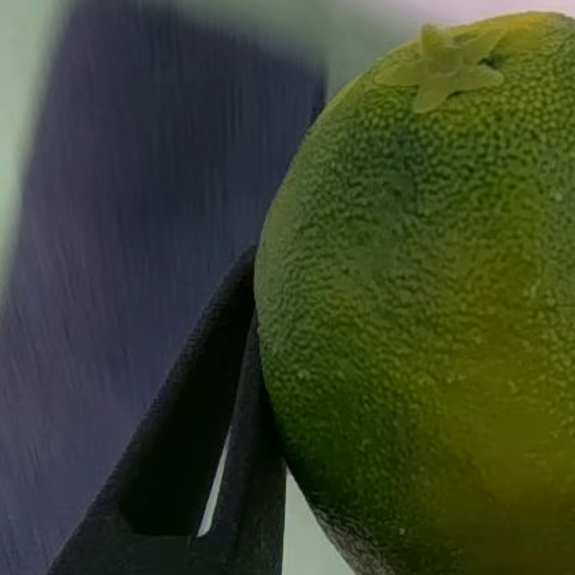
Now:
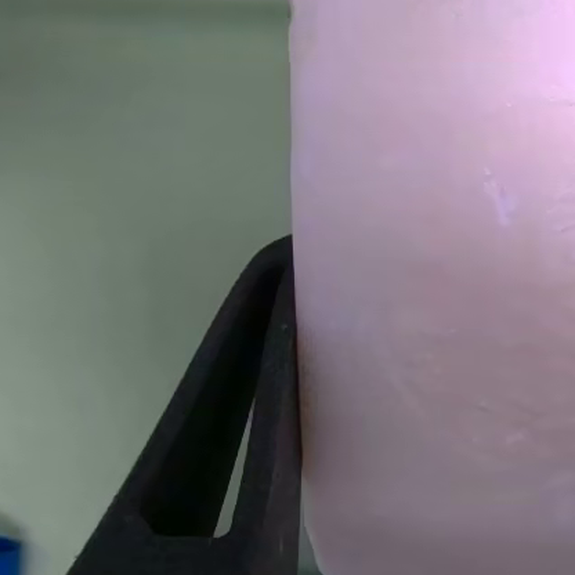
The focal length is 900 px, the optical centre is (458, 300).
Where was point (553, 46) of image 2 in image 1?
out of view
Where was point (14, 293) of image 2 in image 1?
out of view
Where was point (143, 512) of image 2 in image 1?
on the gripper
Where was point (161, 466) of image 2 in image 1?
on the gripper
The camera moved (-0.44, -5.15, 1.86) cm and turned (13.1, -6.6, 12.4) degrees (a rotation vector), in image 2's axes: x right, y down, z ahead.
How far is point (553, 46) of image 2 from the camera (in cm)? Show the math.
Match in image 1: out of view, so can't triangulate
Estimated depth ≈ 9.6 cm
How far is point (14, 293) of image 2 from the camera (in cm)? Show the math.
Match in image 1: out of view, so can't triangulate
Estimated depth ≈ 19.5 cm
